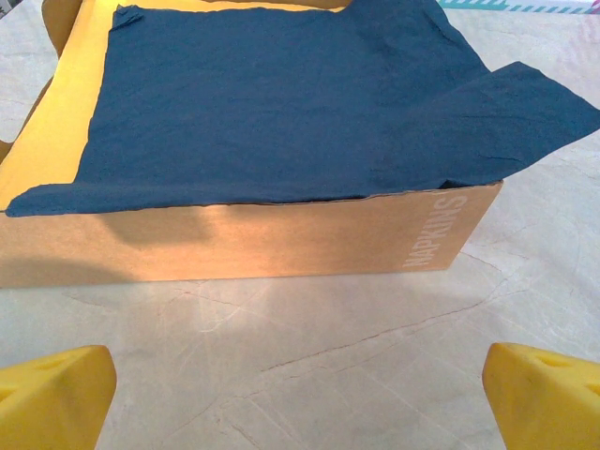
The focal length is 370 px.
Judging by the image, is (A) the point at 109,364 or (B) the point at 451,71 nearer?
(A) the point at 109,364

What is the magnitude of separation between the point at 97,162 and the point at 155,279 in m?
0.059

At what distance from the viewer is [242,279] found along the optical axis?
165 mm

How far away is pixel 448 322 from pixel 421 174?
0.064m

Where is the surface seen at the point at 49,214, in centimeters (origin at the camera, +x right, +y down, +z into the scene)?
(-7.5, -0.4, 11.1)

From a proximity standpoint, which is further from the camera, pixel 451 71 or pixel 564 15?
pixel 564 15

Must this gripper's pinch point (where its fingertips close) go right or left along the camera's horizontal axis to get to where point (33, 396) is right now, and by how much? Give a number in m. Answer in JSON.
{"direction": "left", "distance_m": 0.049}

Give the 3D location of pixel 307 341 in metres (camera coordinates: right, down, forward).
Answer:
(0.005, 0.047, 0.149)

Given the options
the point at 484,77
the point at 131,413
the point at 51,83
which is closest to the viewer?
the point at 131,413

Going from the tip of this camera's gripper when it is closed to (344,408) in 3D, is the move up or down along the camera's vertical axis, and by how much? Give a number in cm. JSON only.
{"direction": "down", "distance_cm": 3.2}

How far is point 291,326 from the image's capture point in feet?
0.501

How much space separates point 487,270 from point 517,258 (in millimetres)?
18

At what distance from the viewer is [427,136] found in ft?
0.508

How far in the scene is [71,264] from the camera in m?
0.144

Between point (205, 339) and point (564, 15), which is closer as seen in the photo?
point (205, 339)

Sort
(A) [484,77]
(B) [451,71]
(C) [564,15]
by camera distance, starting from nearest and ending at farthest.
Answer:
(A) [484,77], (B) [451,71], (C) [564,15]

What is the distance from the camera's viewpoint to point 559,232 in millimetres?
186

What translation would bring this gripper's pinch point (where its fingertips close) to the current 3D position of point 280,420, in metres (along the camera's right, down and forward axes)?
(-0.006, 0.035, 0.039)

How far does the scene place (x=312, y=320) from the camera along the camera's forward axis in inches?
6.09

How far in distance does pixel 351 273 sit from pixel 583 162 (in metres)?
0.168

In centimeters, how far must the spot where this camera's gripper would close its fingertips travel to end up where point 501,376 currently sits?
4.9

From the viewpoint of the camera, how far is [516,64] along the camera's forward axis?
150mm

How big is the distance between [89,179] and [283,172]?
0.277 feet

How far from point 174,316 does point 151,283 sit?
0.020m

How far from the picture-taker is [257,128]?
18.2 cm

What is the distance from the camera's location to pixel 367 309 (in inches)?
6.23

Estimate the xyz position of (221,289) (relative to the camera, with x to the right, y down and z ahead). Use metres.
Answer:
(-0.032, 0.028, 0.162)
